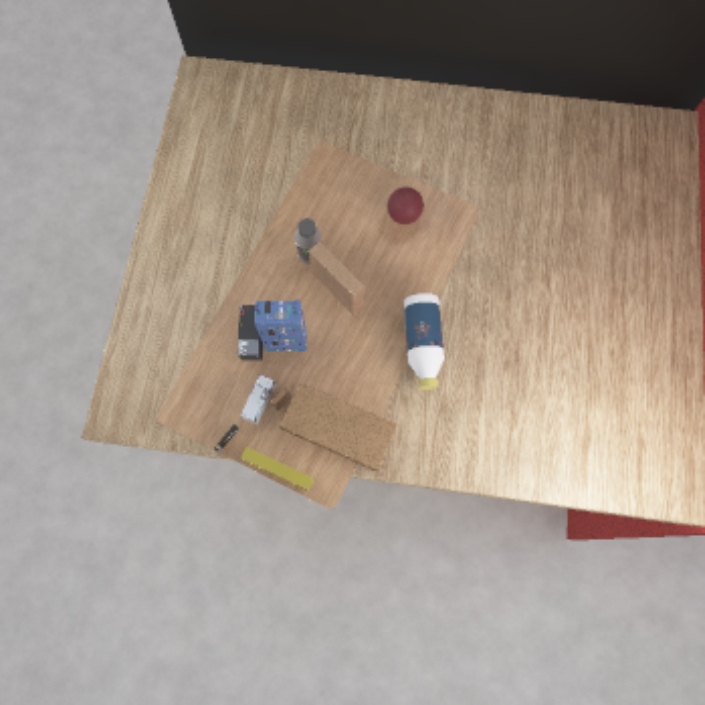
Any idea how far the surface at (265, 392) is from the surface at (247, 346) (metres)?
0.086

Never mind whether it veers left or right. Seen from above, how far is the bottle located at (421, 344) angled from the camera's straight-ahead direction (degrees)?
3

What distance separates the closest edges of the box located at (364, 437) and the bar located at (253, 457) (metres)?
0.052

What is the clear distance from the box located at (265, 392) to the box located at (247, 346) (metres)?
0.034

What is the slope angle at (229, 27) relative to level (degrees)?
90

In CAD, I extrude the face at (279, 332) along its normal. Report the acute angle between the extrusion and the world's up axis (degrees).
89

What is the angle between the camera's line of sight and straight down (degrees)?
18

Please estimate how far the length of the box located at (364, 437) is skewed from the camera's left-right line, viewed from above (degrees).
24

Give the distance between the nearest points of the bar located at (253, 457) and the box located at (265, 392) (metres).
0.042

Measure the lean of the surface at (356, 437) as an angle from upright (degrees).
90

